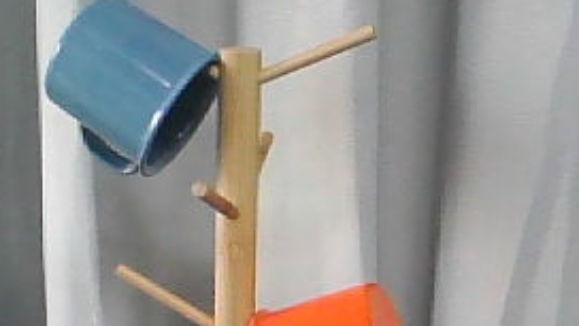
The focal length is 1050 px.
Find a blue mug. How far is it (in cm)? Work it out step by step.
Location: (141, 86)
Endpoints: (60, 49), (194, 127)
Size in the image = sqrt((194 - 60)^2 + (127 - 49)^2) = 155 px
Physical size ≈ 7.9 cm
Distance = focal length * physical size / size in the image = 1050 * 7.9 / 155 = 53.5 cm
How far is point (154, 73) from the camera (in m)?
0.519
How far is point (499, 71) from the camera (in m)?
0.619
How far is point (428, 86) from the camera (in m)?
0.653
